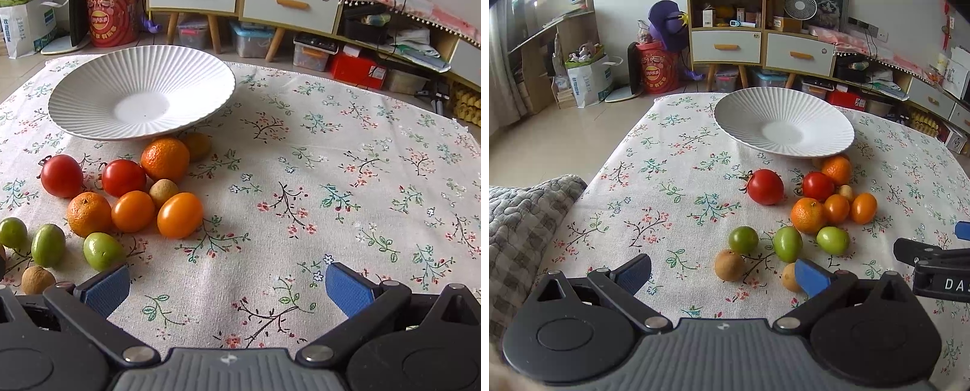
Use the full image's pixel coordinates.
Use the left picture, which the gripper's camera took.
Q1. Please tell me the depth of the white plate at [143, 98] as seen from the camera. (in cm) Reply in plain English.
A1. The white plate at [143, 98] has a depth from the camera of 33.8 centimeters.

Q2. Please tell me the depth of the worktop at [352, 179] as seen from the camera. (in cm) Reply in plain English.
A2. The worktop at [352, 179] has a depth from the camera of 29.4 centimeters.

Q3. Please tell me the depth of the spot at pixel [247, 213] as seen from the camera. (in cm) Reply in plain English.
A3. The spot at pixel [247, 213] has a depth from the camera of 24.8 centimeters.

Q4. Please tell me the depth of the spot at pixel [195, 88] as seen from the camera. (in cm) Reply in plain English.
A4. The spot at pixel [195, 88] has a depth from the camera of 33.3 centimeters.

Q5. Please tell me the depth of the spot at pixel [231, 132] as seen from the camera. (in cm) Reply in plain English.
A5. The spot at pixel [231, 132] has a depth from the camera of 31.5 centimeters.

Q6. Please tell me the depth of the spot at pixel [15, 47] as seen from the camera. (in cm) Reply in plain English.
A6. The spot at pixel [15, 47] has a depth from the camera of 110.2 centimeters.

